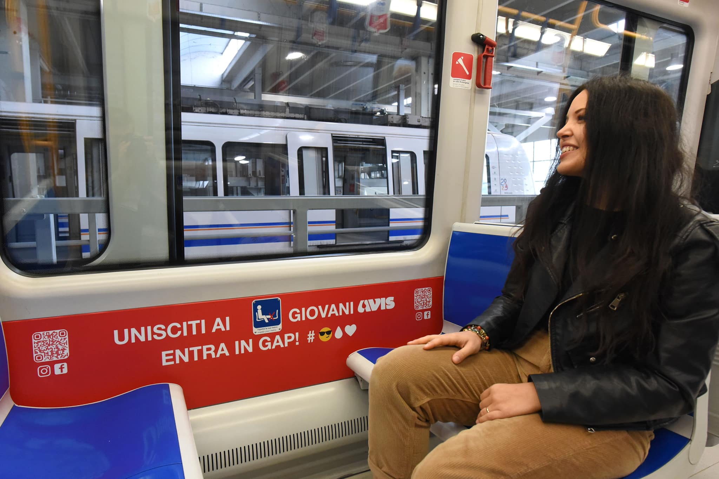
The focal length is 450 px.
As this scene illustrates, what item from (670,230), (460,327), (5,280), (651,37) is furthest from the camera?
(651,37)

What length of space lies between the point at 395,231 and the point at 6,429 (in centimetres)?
162

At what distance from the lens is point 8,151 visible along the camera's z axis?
1.40m

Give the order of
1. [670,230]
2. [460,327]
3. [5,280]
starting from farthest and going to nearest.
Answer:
[460,327]
[5,280]
[670,230]

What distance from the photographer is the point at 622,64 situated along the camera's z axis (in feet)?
8.64

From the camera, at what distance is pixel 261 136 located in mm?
2701

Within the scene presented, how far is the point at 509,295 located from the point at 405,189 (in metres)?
0.93

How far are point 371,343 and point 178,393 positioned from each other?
0.83 meters

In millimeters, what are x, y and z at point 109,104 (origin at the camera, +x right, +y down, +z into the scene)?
(-831, -449, 1482)

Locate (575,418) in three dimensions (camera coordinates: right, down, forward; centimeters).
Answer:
(47, 39, 97)

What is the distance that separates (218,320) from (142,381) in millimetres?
325

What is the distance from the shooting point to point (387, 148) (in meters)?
3.62

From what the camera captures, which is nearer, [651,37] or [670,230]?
[670,230]

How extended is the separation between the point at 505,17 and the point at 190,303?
2122 millimetres

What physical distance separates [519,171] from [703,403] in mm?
6013

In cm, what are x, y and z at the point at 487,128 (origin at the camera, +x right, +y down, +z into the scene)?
(61, -53, 213)

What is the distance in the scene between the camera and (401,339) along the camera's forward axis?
81.9 inches

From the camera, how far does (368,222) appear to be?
2641mm

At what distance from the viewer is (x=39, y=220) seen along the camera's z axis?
1.47 meters

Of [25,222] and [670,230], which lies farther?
[25,222]

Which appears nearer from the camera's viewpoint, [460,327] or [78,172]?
[78,172]

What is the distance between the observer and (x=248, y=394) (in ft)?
5.73

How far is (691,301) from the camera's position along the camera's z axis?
95 cm
